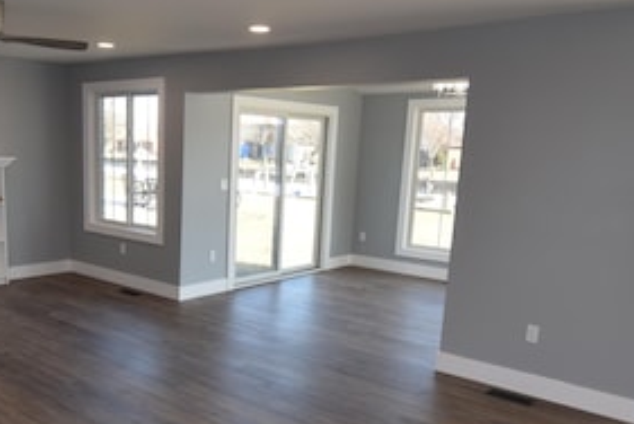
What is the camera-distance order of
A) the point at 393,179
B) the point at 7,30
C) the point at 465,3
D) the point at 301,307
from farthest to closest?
the point at 393,179
the point at 301,307
the point at 7,30
the point at 465,3

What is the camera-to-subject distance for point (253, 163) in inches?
294

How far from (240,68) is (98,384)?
10.3ft

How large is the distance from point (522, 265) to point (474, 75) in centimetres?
132

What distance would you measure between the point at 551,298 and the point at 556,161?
2.93 feet

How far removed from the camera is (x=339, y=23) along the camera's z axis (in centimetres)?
460

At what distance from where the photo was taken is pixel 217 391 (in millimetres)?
4197

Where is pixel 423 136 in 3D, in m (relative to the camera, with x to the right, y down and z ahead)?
(1.29, -0.92, 8.69)

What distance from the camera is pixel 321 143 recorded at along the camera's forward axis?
8.43 meters

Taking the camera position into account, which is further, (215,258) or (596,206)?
(215,258)

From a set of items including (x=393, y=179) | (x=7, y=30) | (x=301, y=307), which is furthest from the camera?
(x=393, y=179)

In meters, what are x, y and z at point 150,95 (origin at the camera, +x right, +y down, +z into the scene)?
(-1.77, -1.20, 6.70)

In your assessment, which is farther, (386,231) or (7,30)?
(386,231)

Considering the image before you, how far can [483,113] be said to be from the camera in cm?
465

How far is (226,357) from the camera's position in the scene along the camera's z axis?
4887 millimetres

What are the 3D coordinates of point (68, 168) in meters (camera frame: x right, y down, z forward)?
(-2.95, -0.52, 7.36)

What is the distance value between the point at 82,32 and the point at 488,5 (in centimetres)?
299

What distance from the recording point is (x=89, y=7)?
4.11m

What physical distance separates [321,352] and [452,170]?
401cm

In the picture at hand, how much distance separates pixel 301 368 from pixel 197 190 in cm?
252

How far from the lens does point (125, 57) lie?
6620mm

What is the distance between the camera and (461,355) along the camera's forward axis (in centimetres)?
485

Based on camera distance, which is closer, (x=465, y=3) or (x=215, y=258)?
(x=465, y=3)
